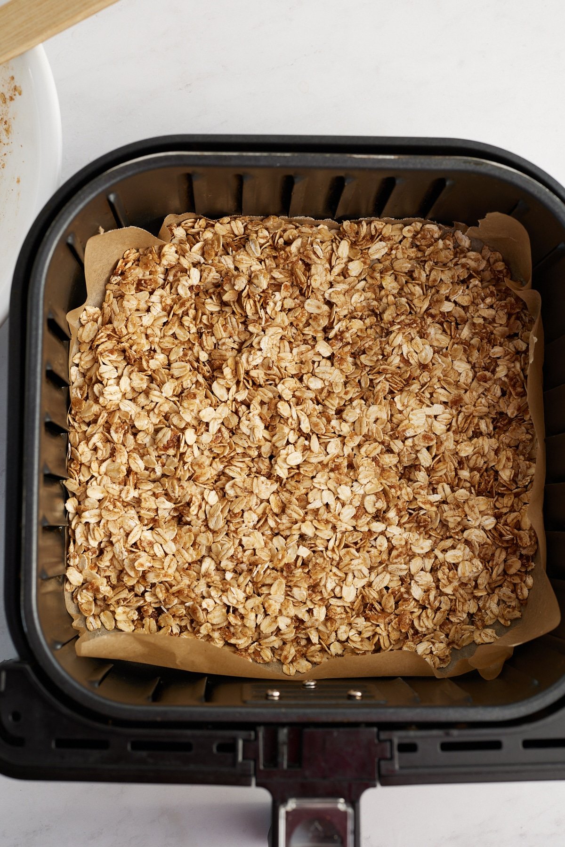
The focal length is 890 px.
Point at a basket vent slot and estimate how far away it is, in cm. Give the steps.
Position in the image: (469, 745)
Endpoints: (439, 747), (501, 745)
Apparent span = √((501 - 439)² + (747 - 745)²) = 62 px
Real span ≈ 2.2 cm
Depth = focal length · real span / apparent span = 890 · 2.2 / 62 = 31.6 cm
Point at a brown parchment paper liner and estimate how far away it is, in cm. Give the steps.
Position in the image: (370, 663)
Endpoints: (197, 670), (529, 250)
Apparent span = √((529 - 197)² + (670 - 250)²) = 535 px
Real span ≈ 21.8 cm
Depth = focal length · real span / apparent span = 890 · 21.8 / 535 = 36.3 cm
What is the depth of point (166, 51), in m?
0.409
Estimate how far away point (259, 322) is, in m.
0.376
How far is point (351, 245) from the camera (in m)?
0.383
